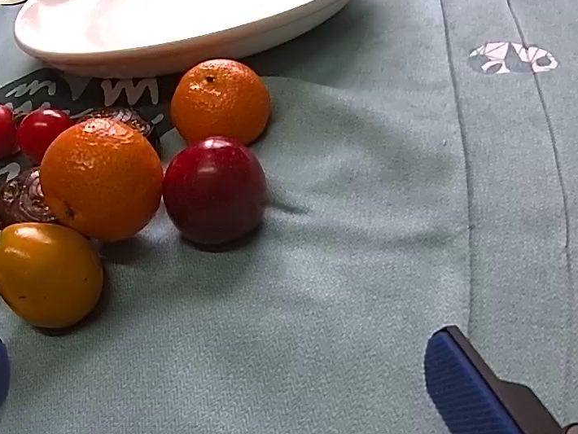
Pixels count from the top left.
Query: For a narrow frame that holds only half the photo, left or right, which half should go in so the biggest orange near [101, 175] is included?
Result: left
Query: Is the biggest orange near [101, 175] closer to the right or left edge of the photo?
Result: left
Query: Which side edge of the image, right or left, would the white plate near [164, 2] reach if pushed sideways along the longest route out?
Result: right
